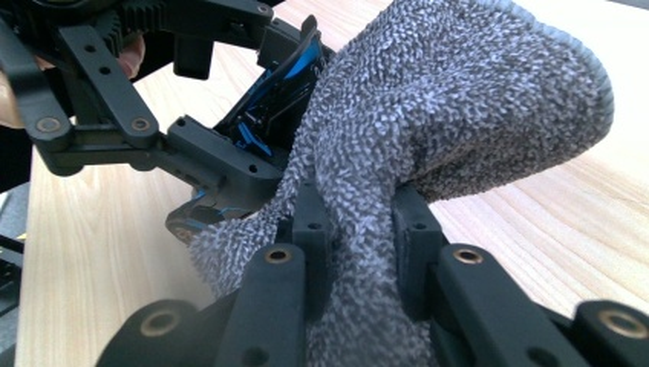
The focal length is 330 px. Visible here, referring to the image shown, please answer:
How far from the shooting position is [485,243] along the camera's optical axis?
0.212 metres

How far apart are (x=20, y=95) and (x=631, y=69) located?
382 mm

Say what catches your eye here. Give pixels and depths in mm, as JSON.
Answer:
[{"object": "grey cloth", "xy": [427, 130], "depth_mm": 81}]

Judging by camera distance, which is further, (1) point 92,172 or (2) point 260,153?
(1) point 92,172

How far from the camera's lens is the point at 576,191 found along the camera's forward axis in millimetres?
218

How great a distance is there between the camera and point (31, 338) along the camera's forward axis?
0.835 ft

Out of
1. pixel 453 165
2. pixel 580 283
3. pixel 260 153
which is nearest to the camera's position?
pixel 453 165

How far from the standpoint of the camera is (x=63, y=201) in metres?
0.349

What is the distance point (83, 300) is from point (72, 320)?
15mm

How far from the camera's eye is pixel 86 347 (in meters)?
0.238

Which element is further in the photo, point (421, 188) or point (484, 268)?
point (421, 188)

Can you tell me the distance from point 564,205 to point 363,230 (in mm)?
200

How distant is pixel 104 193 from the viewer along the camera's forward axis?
338mm

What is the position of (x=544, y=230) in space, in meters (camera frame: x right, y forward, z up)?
(0.139, 0.208, -0.030)

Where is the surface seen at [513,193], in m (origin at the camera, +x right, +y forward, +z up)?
(0.130, 0.227, -0.007)

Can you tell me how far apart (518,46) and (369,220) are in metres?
0.056

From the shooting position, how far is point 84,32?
0.367 ft

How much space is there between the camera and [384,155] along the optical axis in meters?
0.082
